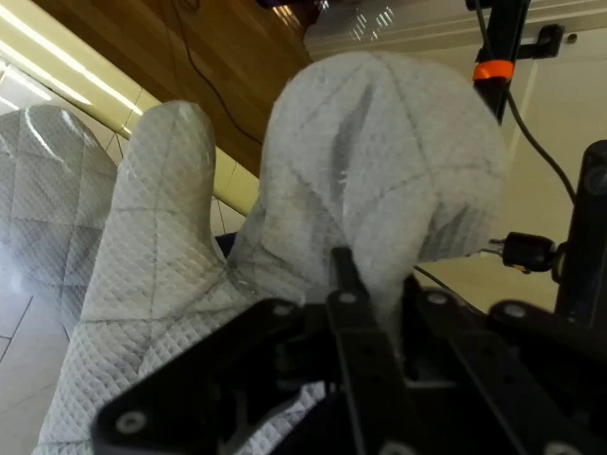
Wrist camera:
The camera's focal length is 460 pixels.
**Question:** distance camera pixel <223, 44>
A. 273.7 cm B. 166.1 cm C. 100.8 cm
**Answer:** B

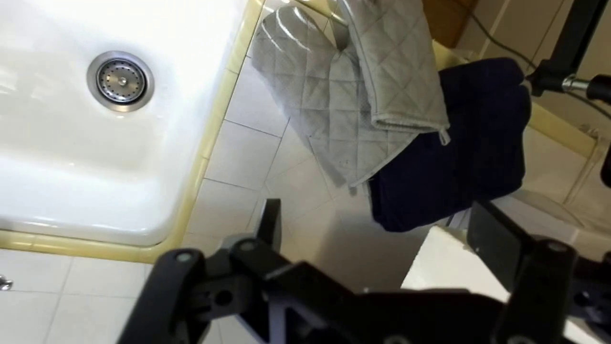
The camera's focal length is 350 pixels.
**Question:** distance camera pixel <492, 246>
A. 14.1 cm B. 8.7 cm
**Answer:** A

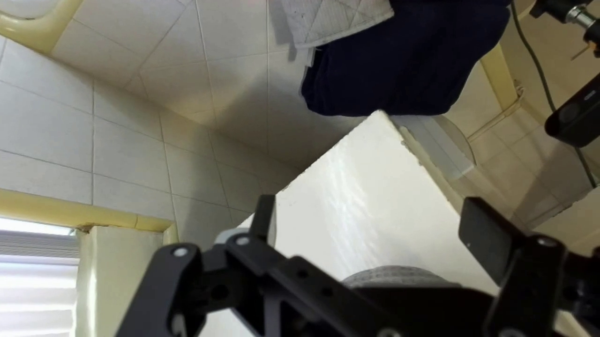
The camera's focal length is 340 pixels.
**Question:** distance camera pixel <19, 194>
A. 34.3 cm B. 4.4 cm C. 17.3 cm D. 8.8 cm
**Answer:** A

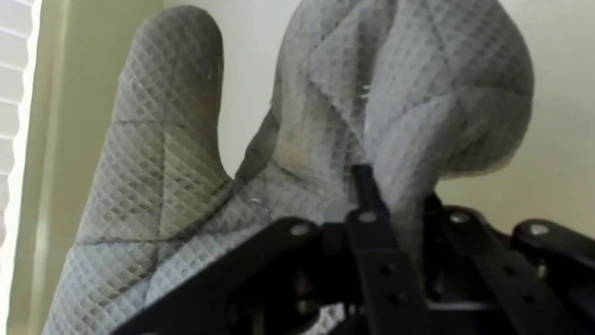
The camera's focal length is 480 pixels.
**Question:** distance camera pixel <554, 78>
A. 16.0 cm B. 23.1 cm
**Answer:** B

